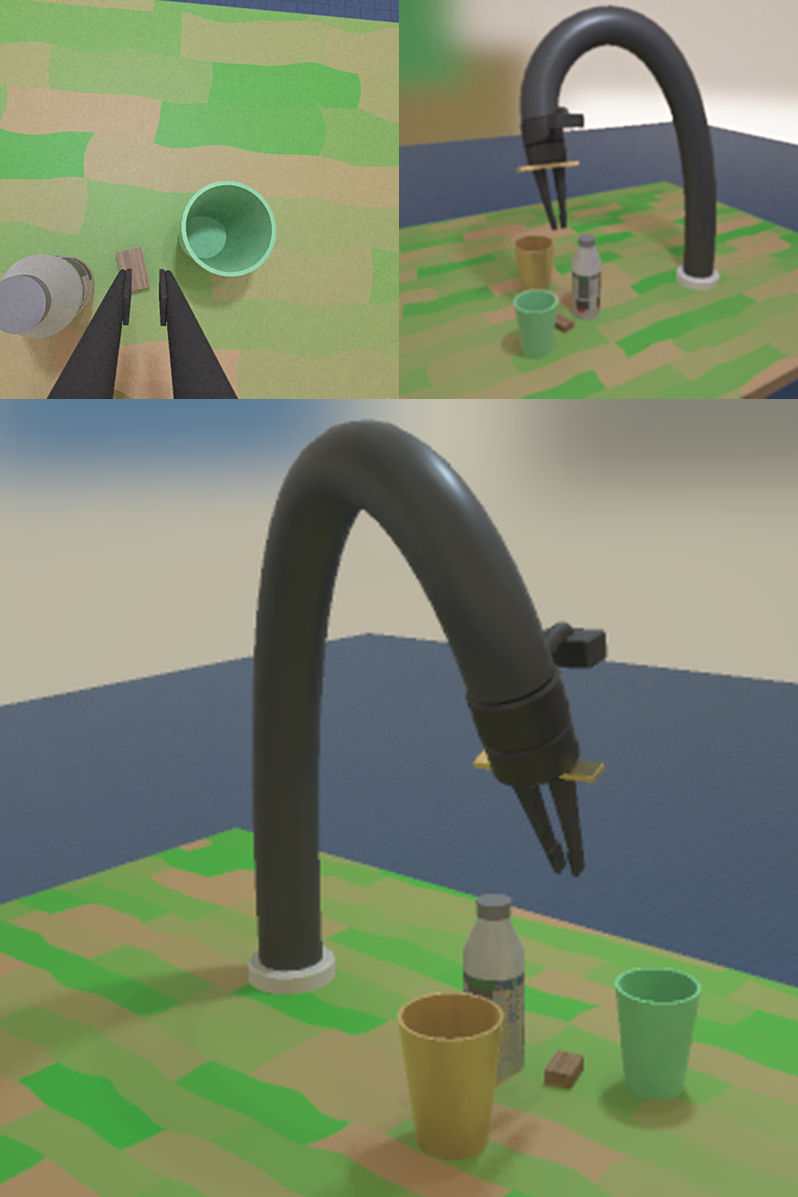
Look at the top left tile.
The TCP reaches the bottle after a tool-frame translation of 5.9 centimetres to the left, 2.2 centimetres down and 2.6 centimetres forward.
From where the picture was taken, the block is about 33.8 centimetres away.
